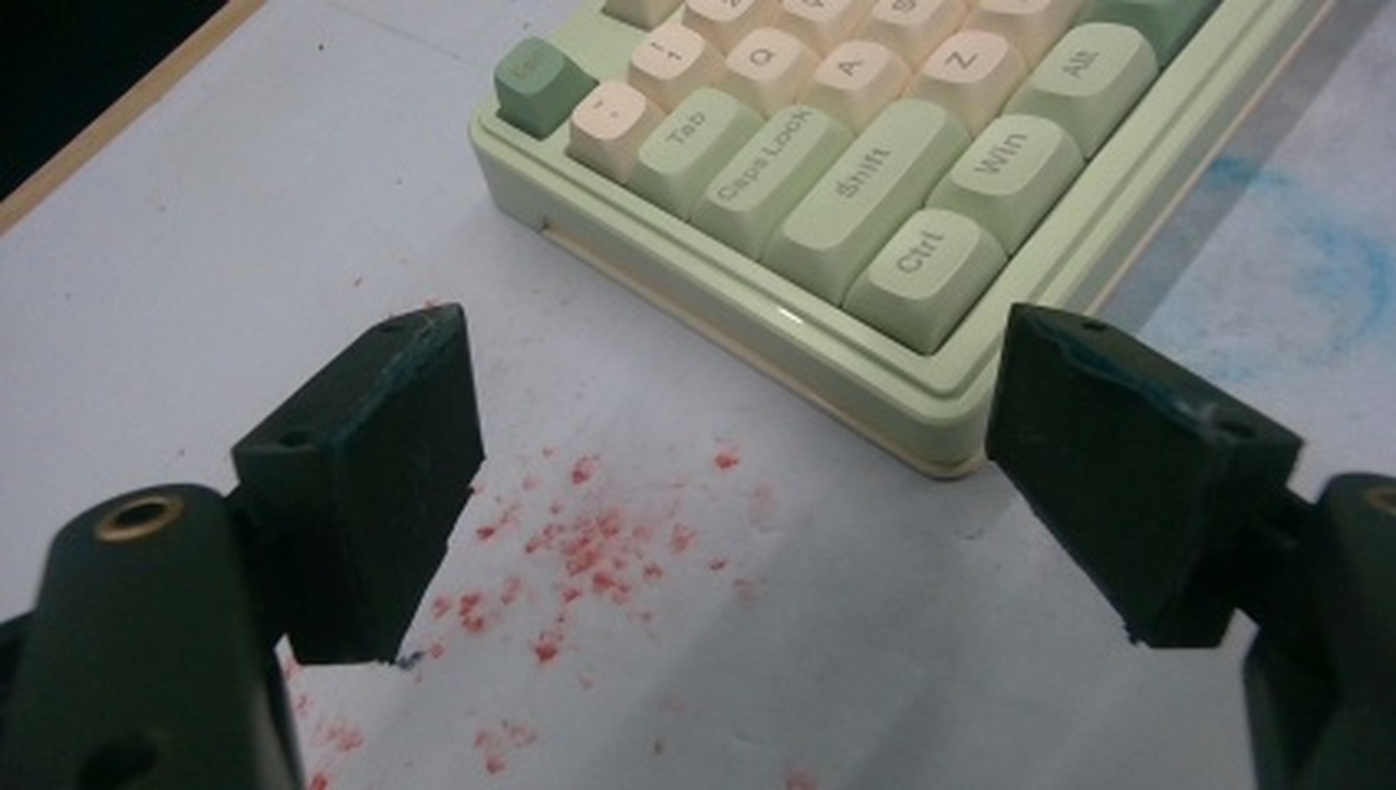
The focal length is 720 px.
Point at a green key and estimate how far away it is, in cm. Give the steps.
Pixel: (544, 83)
Endpoints: (506, 120), (565, 54)
Size in the image = √((565 - 506)² + (120 - 54)²) = 89 px
Physical size ≈ 2.1 cm
Depth = focal length · physical size / size in the image = 720 · 2.1 / 89 = 17.0 cm
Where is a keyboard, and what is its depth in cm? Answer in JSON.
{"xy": [851, 172], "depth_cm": 12.8}
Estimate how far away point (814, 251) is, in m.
0.123
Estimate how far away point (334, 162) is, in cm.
24.5
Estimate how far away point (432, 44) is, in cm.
26.1
